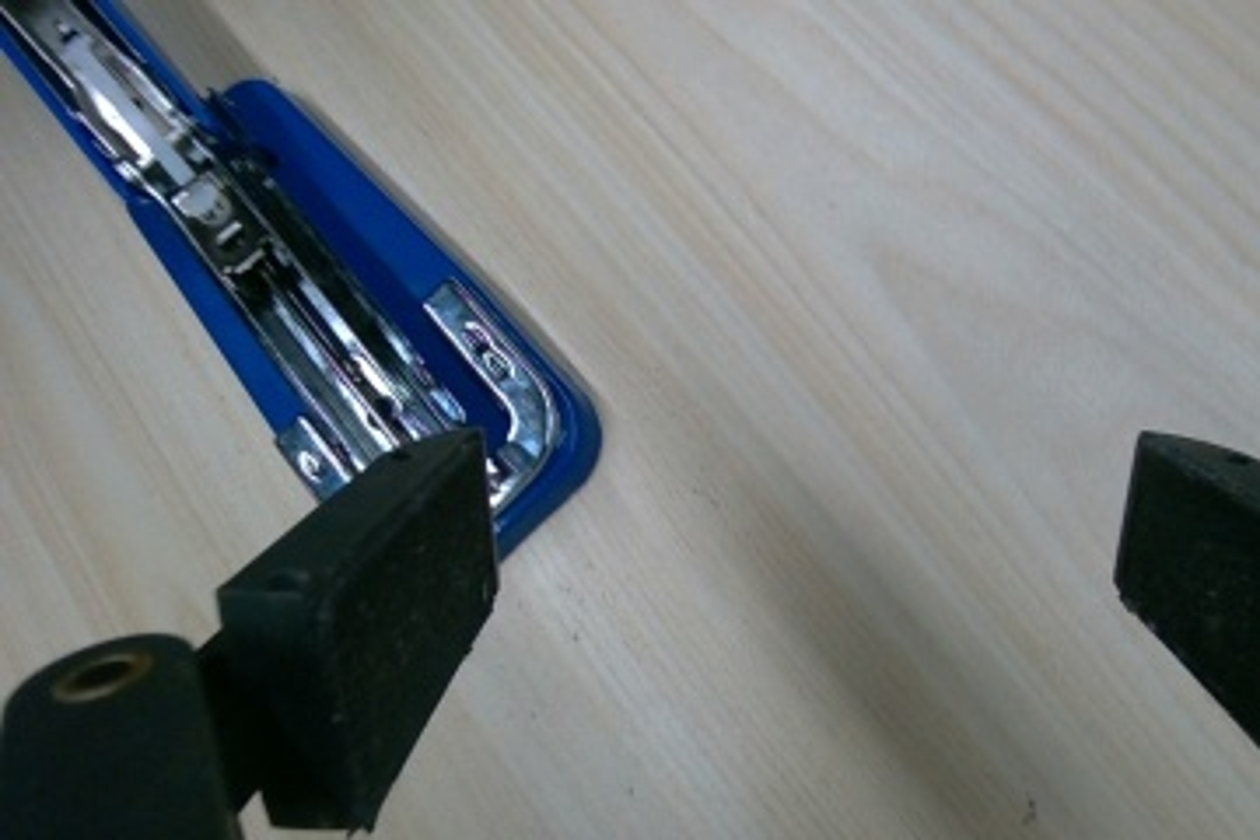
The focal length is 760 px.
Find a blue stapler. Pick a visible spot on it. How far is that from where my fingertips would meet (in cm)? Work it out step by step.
Where the fingertips would meet: at (801, 464), depth ≈ 11.2 cm
Blue stapler: at (379, 355), depth ≈ 16.1 cm
Ahead = object depth - fingertip depth = 16.1 - 11.2 = 4.9 cm
Right of the fingertips ≈ -8.6 cm
Down from the fingertips ≈ -2.0 cm
Distance = √(ahead² + right² + down²) = √(4.9² + (-8.6)² + (-2.0)²) = 10.1 cm
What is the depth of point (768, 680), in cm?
15.7
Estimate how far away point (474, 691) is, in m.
0.16
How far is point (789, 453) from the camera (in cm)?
16.5
